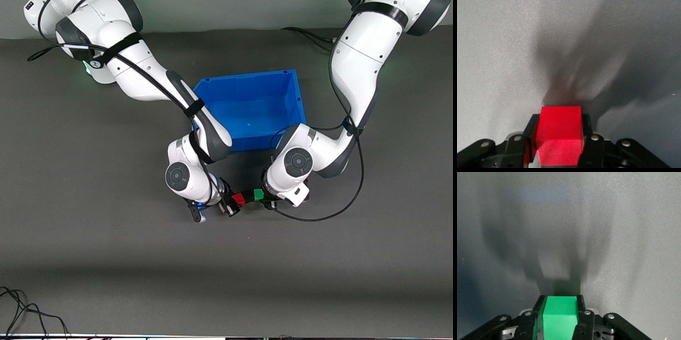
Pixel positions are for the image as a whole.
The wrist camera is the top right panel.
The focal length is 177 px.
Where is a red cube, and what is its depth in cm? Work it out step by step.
Location: (559, 137)
Opposite edges: (535, 136), (582, 136)
Size in pixels = 582 − 535 = 47 px
Real size ≈ 3.3 cm
Depth = focal length × real size / size in pixels = 177 × 3.3 / 47 = 12.4 cm
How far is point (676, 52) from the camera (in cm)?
11.9
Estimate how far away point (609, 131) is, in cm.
16.4
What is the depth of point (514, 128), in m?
0.176
